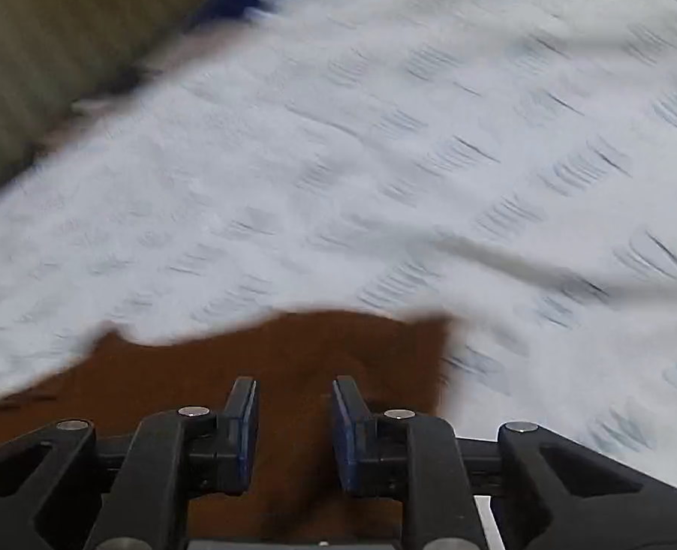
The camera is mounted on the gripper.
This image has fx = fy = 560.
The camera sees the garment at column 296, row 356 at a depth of 0.263m.
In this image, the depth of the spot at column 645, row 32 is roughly 0.294m.
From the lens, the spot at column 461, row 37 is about 0.406m away.
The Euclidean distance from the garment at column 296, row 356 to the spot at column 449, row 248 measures 0.090m.
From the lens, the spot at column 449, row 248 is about 0.269m away.
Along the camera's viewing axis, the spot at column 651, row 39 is 0.288m out.
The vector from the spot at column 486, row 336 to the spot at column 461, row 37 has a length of 0.282m.
